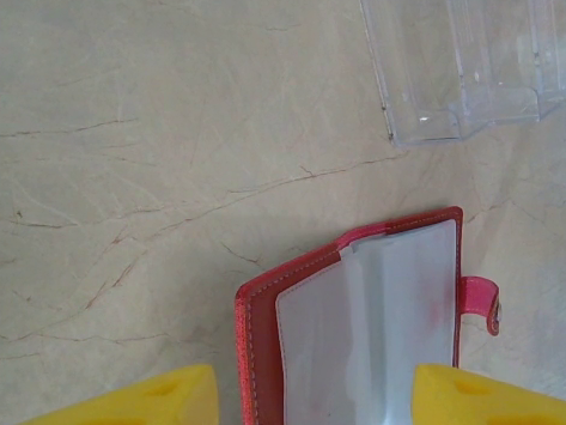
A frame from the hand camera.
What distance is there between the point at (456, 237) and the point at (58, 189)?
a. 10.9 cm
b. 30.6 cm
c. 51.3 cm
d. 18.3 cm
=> d
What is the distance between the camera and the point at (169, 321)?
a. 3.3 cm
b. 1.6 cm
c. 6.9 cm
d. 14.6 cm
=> d
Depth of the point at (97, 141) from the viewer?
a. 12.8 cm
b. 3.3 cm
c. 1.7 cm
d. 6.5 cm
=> a
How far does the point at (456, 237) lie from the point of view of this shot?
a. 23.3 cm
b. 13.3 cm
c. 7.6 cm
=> a
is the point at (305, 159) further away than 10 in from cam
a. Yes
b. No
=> b
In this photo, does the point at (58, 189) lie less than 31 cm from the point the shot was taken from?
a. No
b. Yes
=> b
